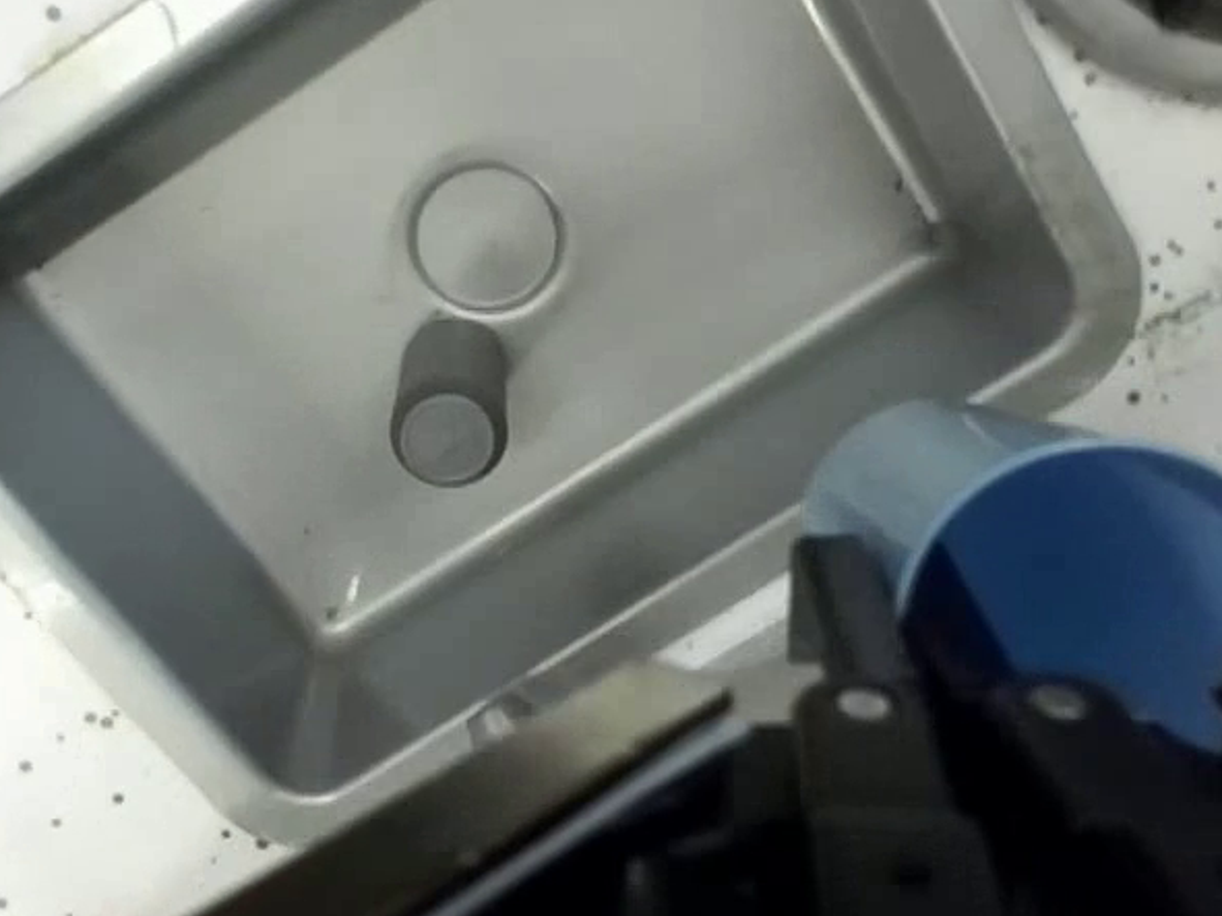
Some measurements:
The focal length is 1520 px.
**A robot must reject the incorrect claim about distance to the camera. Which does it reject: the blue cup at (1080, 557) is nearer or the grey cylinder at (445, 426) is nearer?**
the grey cylinder is nearer

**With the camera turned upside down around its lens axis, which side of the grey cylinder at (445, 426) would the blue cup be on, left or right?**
left

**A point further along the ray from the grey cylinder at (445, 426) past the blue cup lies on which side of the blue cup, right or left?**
right

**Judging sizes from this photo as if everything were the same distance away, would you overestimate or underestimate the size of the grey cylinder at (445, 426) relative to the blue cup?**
underestimate

